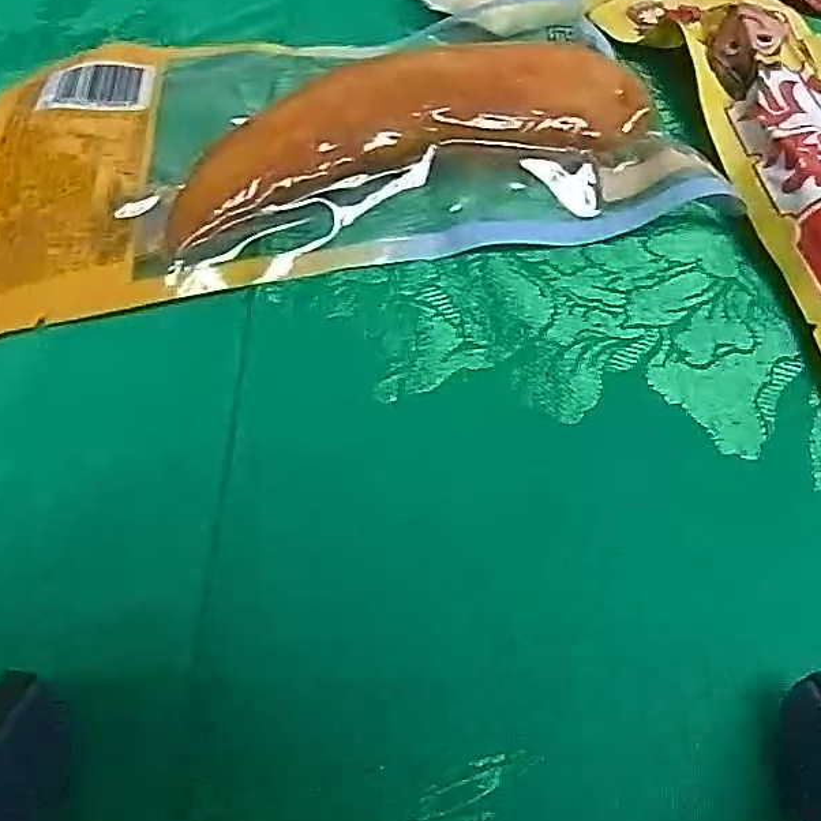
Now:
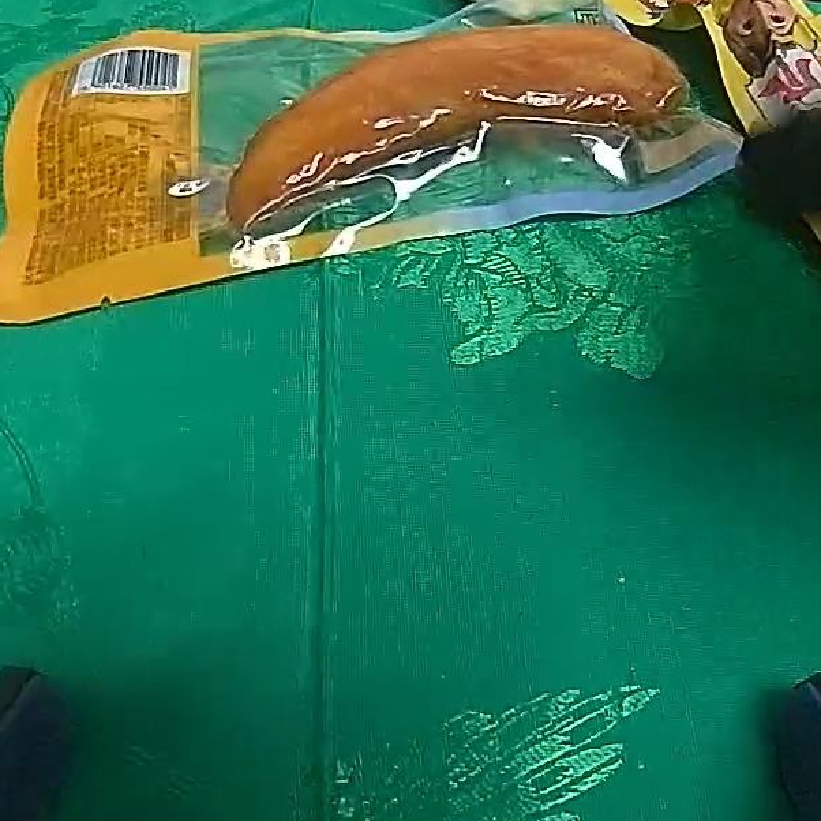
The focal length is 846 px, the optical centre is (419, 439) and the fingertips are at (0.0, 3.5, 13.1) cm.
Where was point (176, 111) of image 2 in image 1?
[132, 128]
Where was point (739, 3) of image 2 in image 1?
[728, 21]
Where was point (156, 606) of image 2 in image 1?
[53, 625]
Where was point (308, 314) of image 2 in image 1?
[232, 342]
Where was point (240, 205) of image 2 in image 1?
[178, 228]
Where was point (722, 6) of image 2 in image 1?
[711, 23]
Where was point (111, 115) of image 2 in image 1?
[67, 131]
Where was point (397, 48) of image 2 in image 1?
[360, 65]
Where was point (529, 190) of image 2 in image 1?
[476, 218]
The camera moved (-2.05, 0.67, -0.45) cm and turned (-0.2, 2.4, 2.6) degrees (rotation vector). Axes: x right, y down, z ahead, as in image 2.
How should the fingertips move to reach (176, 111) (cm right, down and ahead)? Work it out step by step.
Match in image 1: (132, 128)
Lens distortion: large, but it mostly cancels out here
Corrected for the turn = (132, 128) rotated by (0.2, -2.4, -2.6) degrees = (77, 134)
Shift in x = 77 − 176 = -99 px
Pixels from centre = 77 − 419 = -342 px
Depth = (focal length × move right − pixels from centre × move ahead) ÷ shift = (846 × (-2.05) − (-342) × (-0.45)) ÷ (-99) = (-1734.3 − 153.9) ÷ (-99) = -1888.2 ÷ (-99) = 19.1 cm
Right of the camera ≈ -6.0 cm
Down from the camera ≈ -8.1 cm
Offset = (right, down, depth) − fingertips = (-6.0, -8.1, 19.1) − (0.0, 3.5, 13.1) = (-6.0, -11.6, 6.0) cm
Would the fingertips close on that exact spot? no
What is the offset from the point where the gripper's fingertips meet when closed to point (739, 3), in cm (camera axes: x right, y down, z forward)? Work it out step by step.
Match in image 1: (728, 21)
Lens distortion: too large to triangulate
Depth by eye ≈ 20.1 cm
Right of the camera ≈ 8.9 cm
Down from the camera ≈ -12.2 cm
Offset = (right, down, depth) − fingertips = (8.9, -12.2, 20.1) − (0.0, 3.5, 13.1) = (8.9, -15.7, 7.0) cm
Would the fingertips close on that exact spot? no
